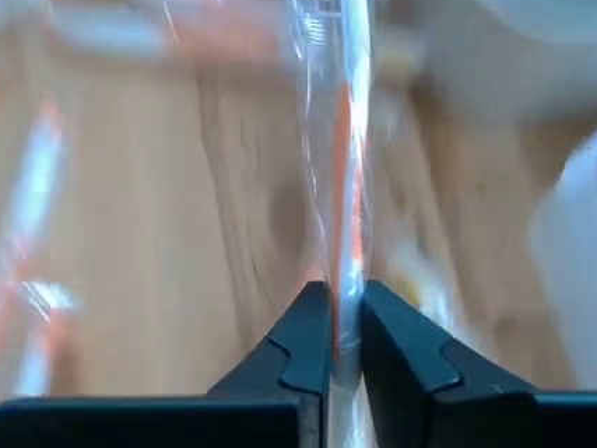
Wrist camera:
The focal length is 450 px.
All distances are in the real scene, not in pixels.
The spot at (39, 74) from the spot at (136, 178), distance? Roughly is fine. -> Approximately 3 in
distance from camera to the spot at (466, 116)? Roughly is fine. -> Approximately 8 in
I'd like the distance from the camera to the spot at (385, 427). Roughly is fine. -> Approximately 3 in
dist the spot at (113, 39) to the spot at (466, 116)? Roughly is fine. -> Approximately 7 in
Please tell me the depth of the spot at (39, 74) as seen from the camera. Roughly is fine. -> Approximately 9 in
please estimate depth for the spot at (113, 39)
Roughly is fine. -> Approximately 9 in
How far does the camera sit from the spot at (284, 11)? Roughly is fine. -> Approximately 9 in
